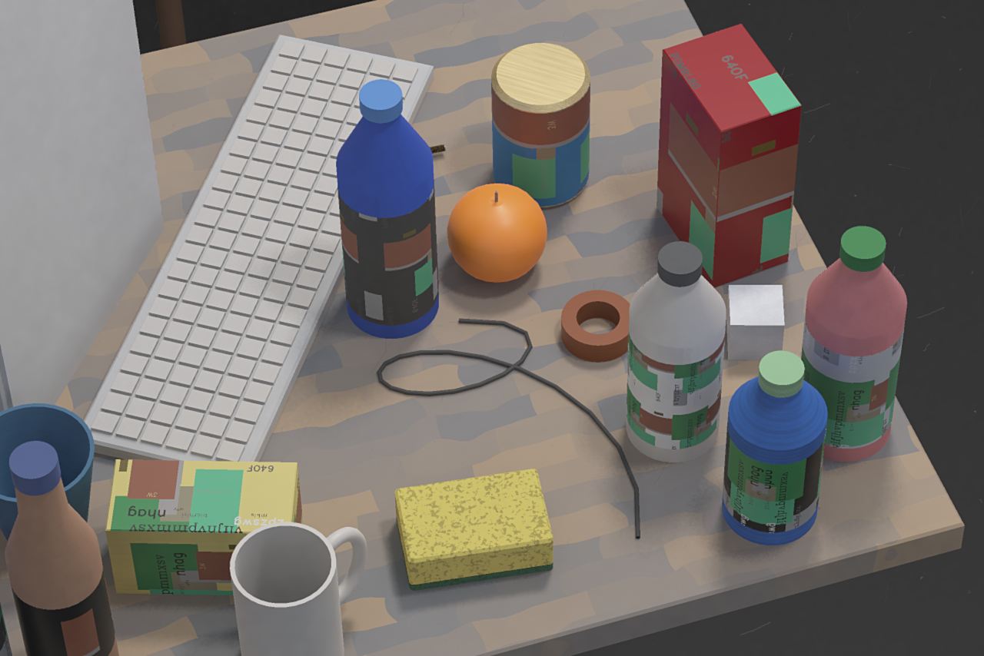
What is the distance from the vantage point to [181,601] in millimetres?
2117

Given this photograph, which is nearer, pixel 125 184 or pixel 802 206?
pixel 125 184

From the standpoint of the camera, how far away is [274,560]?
2.06 m

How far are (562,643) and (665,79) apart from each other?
42.8cm

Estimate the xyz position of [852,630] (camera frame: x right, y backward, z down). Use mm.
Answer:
(371, -3172, 311)

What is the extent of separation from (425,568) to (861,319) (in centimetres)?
34.1

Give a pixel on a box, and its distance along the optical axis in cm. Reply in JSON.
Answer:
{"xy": [727, 154], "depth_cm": 219.3}

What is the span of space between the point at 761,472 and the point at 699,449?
11.2cm

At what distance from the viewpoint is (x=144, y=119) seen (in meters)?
2.25

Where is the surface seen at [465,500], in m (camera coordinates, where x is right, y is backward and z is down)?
(-0.018, -2.127, 0.119)

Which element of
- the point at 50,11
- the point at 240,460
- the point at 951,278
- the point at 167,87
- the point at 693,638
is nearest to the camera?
the point at 50,11

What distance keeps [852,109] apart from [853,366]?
1595 mm

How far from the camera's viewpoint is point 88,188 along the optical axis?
218.4 cm

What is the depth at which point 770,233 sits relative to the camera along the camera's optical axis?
2280mm

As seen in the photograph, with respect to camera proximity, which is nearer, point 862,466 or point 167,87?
point 862,466

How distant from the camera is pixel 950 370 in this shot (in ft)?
11.15

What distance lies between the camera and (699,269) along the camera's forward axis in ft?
6.80

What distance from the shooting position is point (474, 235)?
2.26 meters
